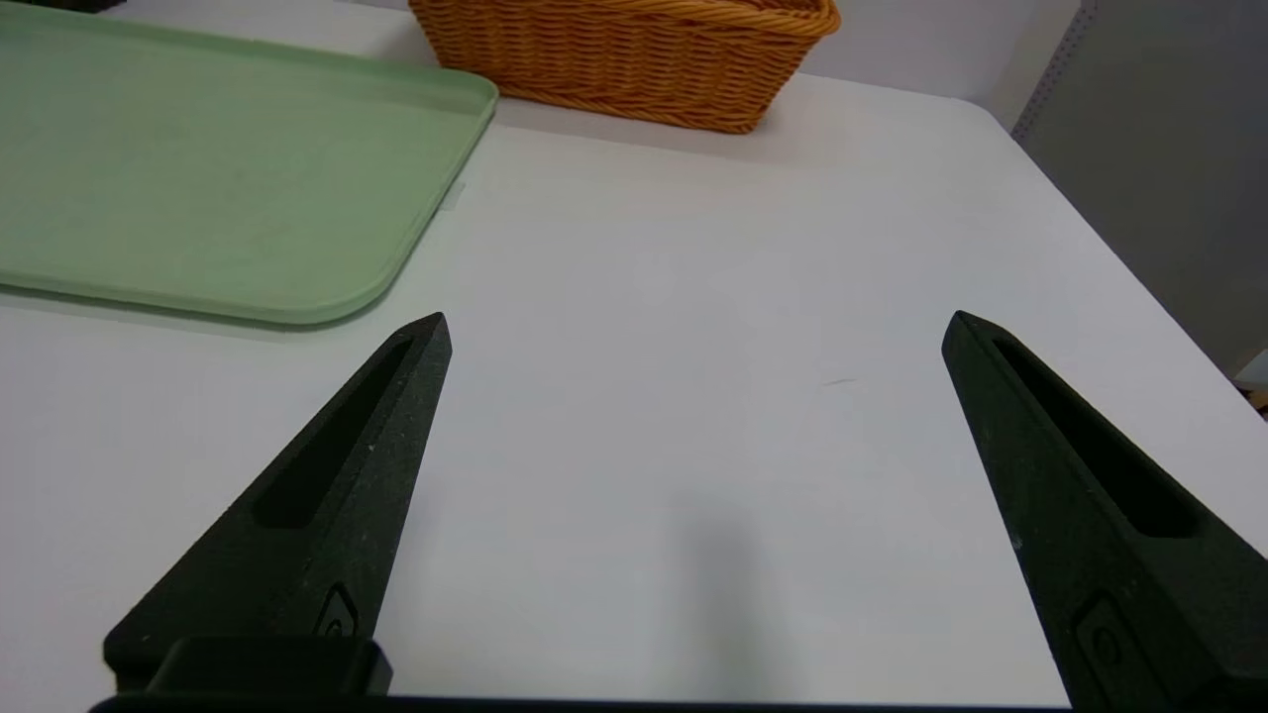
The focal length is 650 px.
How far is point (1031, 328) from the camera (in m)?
0.324
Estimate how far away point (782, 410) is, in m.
0.257
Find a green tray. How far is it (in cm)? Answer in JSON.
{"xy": [231, 166], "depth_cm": 32.9}
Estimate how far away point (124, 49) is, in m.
0.411
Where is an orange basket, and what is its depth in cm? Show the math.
Pixel: (685, 62)
Edge pixels: (446, 66), (796, 66)
Span in pixels = 796 - 446 = 350 px
Real span ≈ 23.7 cm
Depth = focal length · real span / span in pixels = 650 · 23.7 / 350 = 44.0 cm
